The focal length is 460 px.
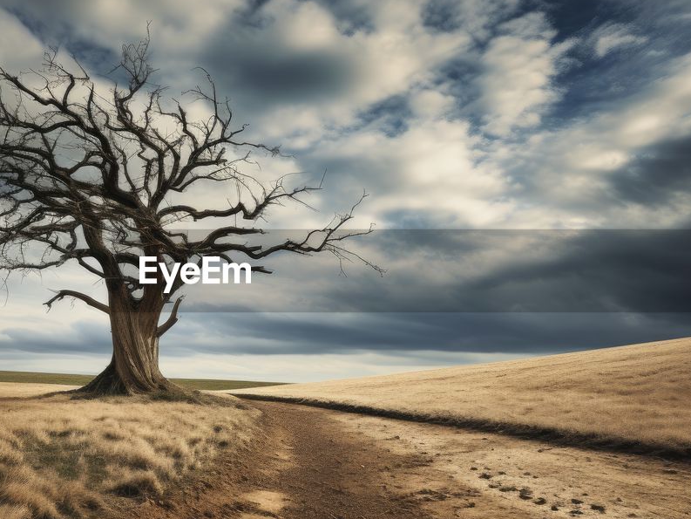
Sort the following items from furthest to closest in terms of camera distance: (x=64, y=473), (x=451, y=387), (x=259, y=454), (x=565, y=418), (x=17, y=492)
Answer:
1. (x=451, y=387)
2. (x=565, y=418)
3. (x=259, y=454)
4. (x=64, y=473)
5. (x=17, y=492)

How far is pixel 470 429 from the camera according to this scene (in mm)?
17317

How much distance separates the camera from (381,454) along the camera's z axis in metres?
12.3

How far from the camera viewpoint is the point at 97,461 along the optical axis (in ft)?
24.3

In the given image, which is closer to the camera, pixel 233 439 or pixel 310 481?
pixel 310 481

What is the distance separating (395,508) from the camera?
24.5 feet

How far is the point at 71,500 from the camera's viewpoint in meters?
5.42

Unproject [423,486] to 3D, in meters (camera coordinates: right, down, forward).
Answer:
(1.41, 4.33, 9.02)

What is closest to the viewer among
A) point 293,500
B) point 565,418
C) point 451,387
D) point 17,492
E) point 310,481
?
point 17,492

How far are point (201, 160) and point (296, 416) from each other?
541 inches

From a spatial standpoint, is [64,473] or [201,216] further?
[201,216]

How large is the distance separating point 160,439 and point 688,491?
1013cm

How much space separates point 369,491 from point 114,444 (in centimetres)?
502

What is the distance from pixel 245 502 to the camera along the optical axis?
284 inches

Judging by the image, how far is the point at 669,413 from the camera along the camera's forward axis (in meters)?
16.1

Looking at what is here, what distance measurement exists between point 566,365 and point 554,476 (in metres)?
27.1

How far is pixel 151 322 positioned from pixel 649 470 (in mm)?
19149

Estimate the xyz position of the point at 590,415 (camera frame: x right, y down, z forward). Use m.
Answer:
(7.93, 5.24, 16.65)

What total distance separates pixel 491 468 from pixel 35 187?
62.0 ft

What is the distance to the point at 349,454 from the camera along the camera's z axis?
12403 mm

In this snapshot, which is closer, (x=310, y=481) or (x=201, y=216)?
(x=310, y=481)

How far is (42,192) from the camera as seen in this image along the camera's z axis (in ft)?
57.6

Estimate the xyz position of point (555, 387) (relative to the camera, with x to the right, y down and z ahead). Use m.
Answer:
(10.15, 6.45, 24.69)
